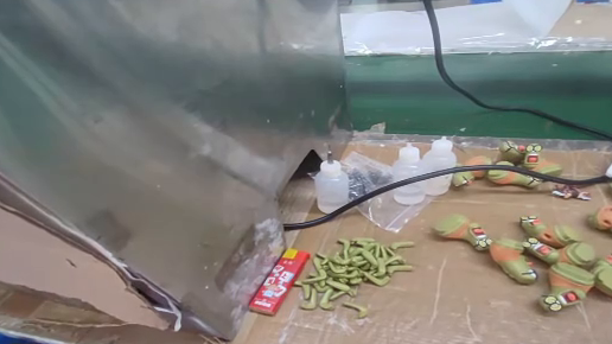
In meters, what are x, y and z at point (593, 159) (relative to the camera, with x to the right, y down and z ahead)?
(0.348, -0.020, 0.433)

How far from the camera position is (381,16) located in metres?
1.043

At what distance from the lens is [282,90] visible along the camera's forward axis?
1.147 ft

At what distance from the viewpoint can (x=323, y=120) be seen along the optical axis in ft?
1.429

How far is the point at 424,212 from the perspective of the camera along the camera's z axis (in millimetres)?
400

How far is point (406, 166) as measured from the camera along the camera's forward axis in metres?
0.383

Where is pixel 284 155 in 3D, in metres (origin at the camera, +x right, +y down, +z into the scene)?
(-0.019, -0.018, 0.354)

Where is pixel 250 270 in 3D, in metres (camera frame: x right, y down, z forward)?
(-0.048, 0.113, 0.312)

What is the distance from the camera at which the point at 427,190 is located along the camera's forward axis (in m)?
0.411

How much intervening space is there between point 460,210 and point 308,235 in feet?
0.564

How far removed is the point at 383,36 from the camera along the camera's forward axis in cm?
91.7

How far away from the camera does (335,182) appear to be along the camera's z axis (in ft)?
1.268

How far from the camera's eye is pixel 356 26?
3.237 feet
